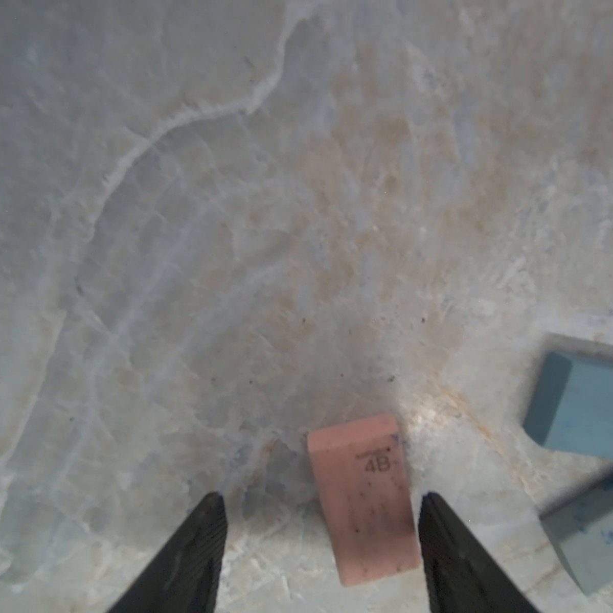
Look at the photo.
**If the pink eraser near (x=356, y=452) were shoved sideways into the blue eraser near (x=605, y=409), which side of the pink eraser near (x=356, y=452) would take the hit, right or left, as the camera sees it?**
right

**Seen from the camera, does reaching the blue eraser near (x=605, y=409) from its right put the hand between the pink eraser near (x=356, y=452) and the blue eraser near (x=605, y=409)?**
no

